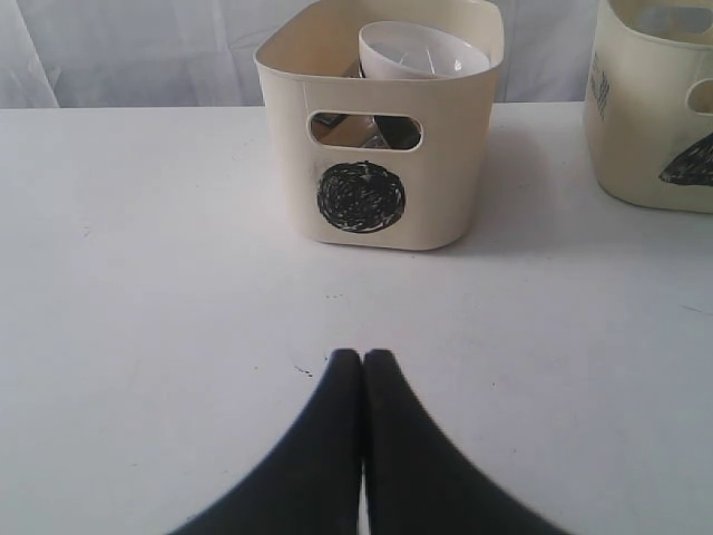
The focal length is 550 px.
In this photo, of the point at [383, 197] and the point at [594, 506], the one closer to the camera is the point at [594, 506].
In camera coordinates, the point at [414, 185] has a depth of 15.4 inches.
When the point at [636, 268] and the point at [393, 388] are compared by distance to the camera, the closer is the point at [393, 388].
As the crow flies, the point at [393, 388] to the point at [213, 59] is 28.2 inches.
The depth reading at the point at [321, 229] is 17.2 inches.
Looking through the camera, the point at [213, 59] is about 28.8 inches away.
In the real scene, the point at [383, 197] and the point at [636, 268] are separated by 7.8 inches, point to point.
